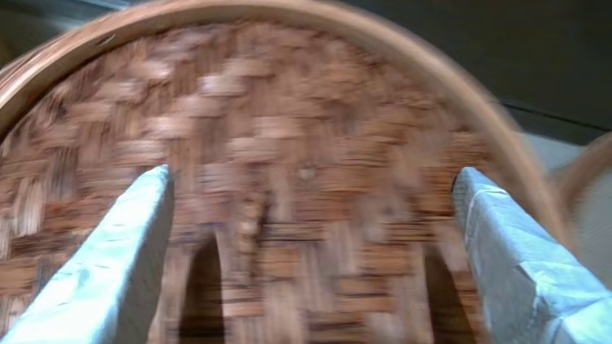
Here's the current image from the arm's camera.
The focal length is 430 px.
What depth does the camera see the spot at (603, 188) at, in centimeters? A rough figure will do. 29
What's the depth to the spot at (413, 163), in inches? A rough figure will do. 8
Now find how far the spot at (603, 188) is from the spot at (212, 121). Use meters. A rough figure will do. 0.26
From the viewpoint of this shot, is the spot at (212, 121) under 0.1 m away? no
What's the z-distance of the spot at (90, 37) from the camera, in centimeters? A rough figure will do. 21
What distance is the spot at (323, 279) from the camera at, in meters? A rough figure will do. 0.17
